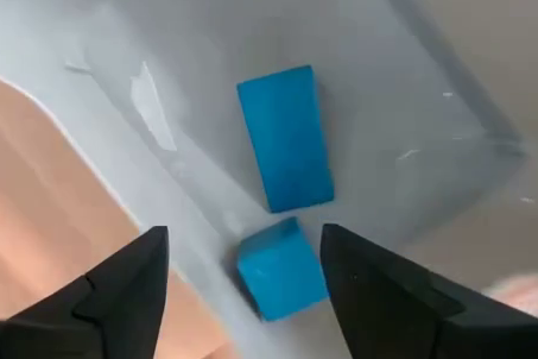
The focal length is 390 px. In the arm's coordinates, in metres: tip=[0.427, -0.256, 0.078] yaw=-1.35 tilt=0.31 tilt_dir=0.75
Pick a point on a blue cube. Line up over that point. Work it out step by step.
Blue cube: at (280, 274)
Spot straight below the gripper: (260, 198)
Error right in the image ≈ 0.011 m
Error up in the image ≈ -0.026 m
Image right, in the arm's axes = (cos(yaw), sin(yaw)) = (cos(-1.35), sin(-1.35)) = (0.219, -0.976)
Image up, in the arm's axes = (-sin(yaw), cos(yaw)) = (0.976, 0.219)
Move = error right × image right + error up × image up = 0.011 × (0.219, -0.976) + (-0.026) × (0.976, 0.219) = (-0.023, -0.016) m
New position = tip + move = (0.427, -0.256) + (-0.023, -0.016) = (0.404, -0.272) m
Distance to move = √((-0.023)² + (-0.016)²) = 0.028 m
Already lined up (within 0.02 m)? 0.028 ≥ 0.02, so no
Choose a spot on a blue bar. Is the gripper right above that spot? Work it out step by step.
Blue bar: at (286, 138)
Spot straight below the gripper: (260, 198)
Error right in the image ≈ 0.012 m
Error up in the image ≈ 0.029 m
Image right, in the arm's axes = (cos(yaw), sin(yaw)) = (cos(-1.35), sin(-1.35)) = (0.219, -0.976)
Image up, in the arm's axes = (-sin(yaw), cos(yaw)) = (0.976, 0.219)
Move = error right × image right + error up × image up = 0.012 × (0.219, -0.976) + 0.029 × (0.976, 0.219) = (0.031, -0.005) m
New position = tip + move = (0.427, -0.256) + (0.031, -0.005) = (0.458, -0.261) m
Distance to move = √(0.031² + (-0.005)²) = 0.031 m
Lined up (within 0.02 m)? 0.031 ≥ 0.02, so no
